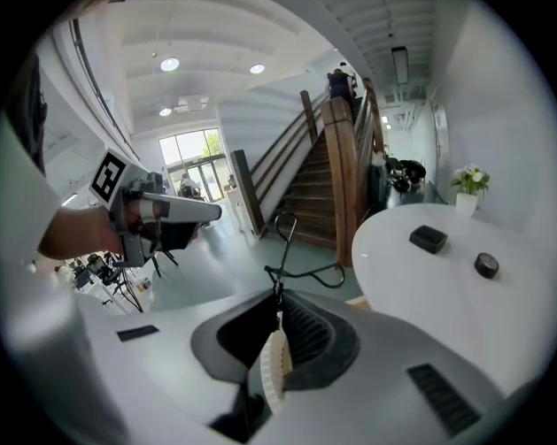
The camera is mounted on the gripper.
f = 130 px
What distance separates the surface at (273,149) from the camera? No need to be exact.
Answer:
203 cm
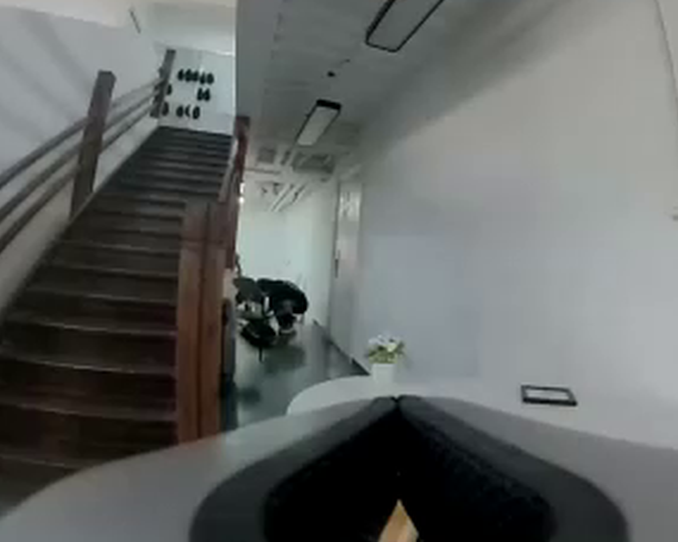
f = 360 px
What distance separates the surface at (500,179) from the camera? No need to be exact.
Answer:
157 cm
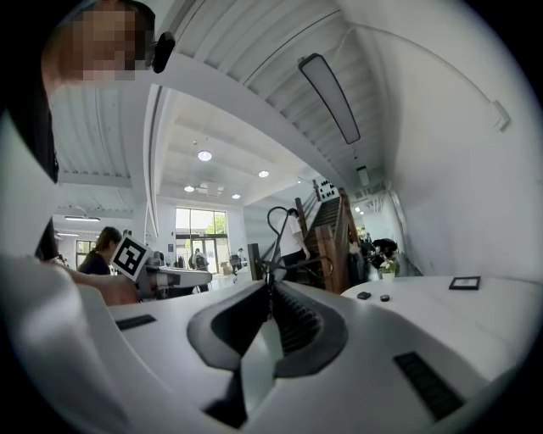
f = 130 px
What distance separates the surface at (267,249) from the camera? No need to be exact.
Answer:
256 cm
